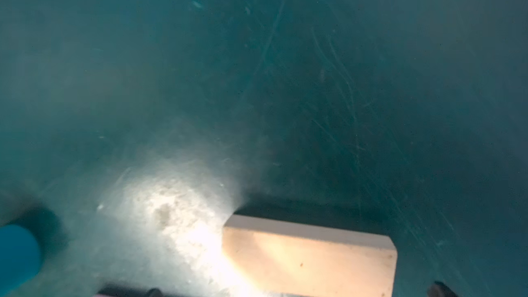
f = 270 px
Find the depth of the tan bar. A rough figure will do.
~117 mm.
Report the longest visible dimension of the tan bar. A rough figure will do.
~73 mm.
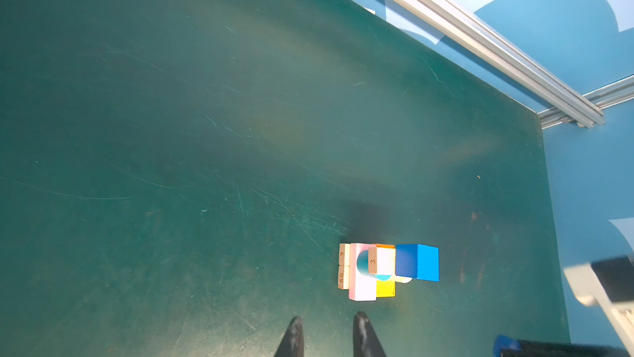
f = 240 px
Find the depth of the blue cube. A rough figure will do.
~231 mm.
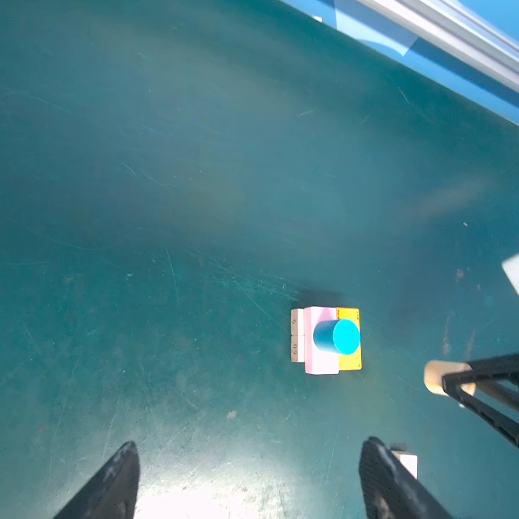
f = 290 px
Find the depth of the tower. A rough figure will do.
~261 mm.
